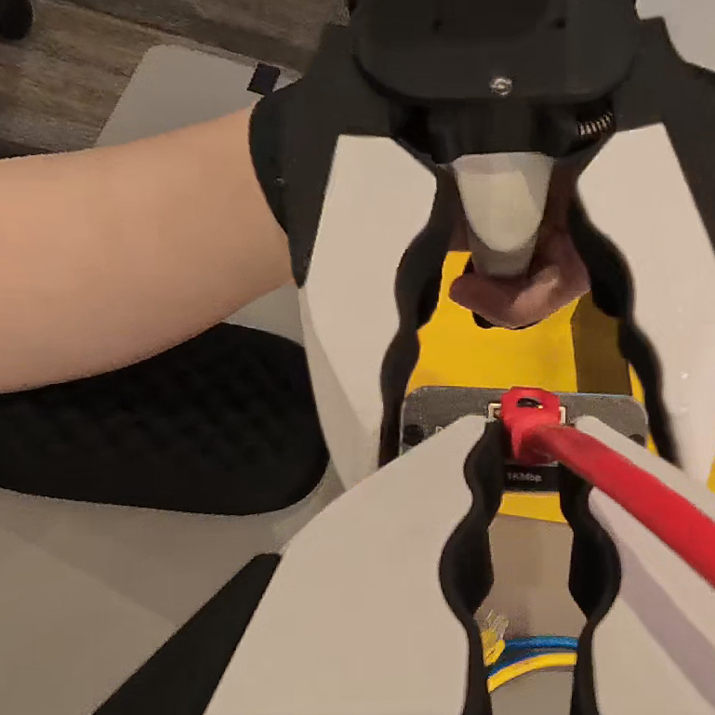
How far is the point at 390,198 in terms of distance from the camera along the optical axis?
0.610 feet

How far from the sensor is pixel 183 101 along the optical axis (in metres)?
0.675

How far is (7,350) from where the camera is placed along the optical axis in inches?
15.13

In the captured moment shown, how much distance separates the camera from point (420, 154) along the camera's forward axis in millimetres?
190

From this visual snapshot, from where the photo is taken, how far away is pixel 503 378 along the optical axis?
51.4 cm

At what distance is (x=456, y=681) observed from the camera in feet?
0.240

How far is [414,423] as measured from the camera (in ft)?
0.518
